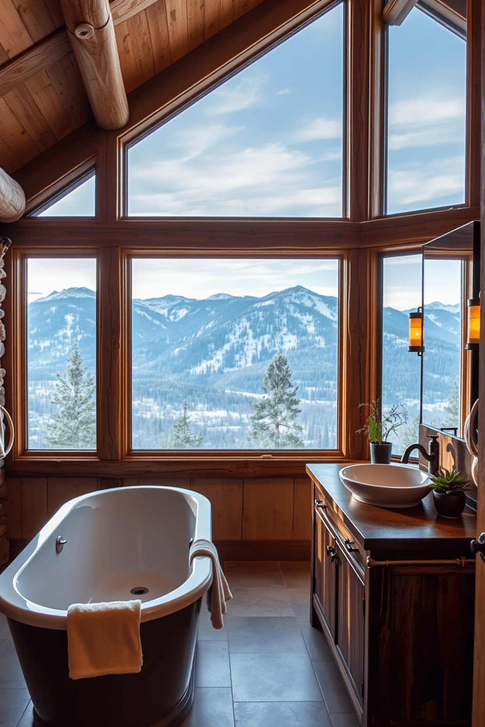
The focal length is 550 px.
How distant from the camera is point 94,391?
3918mm

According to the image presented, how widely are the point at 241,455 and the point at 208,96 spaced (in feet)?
8.58

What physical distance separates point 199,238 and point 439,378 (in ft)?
6.39

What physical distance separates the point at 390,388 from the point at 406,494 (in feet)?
5.63

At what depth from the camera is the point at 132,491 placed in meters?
3.43

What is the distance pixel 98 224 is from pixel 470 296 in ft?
8.33

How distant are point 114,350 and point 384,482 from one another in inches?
83.9

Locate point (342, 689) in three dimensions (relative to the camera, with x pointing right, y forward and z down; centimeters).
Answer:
(45, 244, 146)

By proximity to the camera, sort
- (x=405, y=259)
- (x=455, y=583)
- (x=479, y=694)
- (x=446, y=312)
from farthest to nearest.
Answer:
(x=405, y=259) → (x=446, y=312) → (x=455, y=583) → (x=479, y=694)

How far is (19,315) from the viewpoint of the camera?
3877 millimetres

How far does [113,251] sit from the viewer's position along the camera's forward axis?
3841 millimetres

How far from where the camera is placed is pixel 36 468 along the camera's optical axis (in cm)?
381

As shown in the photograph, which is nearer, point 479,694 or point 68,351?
point 479,694

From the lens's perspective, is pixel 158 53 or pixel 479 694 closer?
pixel 479 694

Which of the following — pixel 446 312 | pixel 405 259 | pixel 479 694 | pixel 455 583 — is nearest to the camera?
pixel 479 694

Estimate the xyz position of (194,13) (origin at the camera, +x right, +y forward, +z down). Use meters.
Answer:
(-0.32, 3.63, -2.32)

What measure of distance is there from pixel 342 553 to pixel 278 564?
66.0 inches

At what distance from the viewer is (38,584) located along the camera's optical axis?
249cm

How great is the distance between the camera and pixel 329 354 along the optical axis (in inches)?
157

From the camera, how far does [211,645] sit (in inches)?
110

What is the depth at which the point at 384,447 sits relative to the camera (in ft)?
9.45

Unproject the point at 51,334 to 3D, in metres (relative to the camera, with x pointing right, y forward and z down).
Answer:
(-1.38, 3.94, -0.21)

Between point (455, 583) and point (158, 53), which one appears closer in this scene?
point (455, 583)
